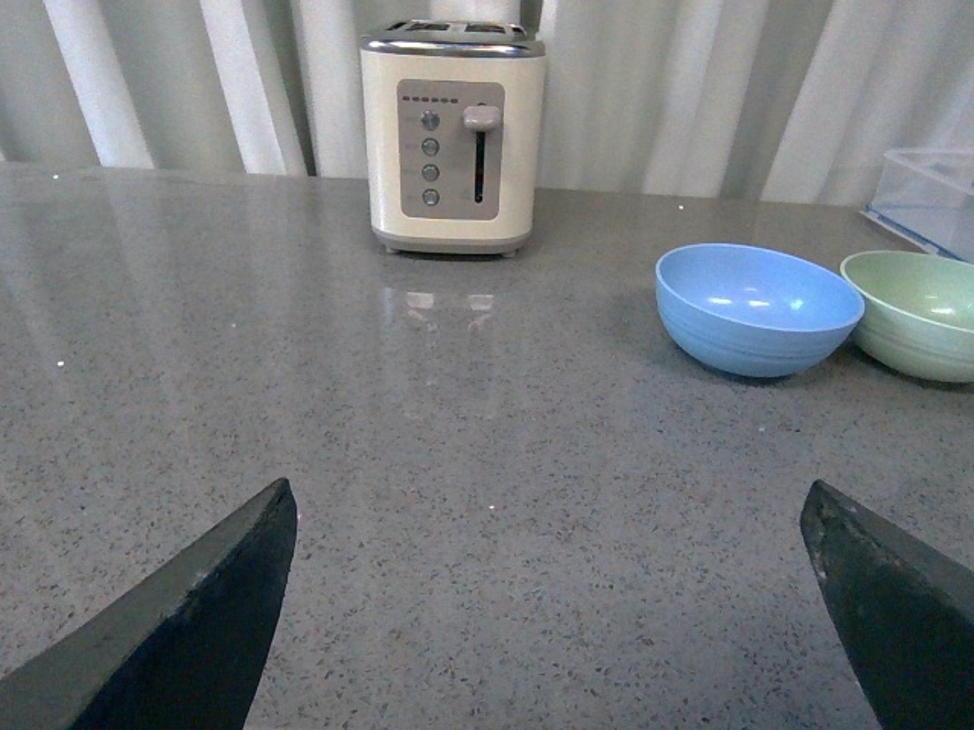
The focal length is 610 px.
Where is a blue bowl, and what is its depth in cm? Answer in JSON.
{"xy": [758, 312], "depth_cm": 45.1}
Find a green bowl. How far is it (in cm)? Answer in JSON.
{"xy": [915, 327], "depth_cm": 37.8}
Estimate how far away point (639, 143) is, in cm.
75.5
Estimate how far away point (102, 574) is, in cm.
25.5
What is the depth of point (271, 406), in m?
0.363
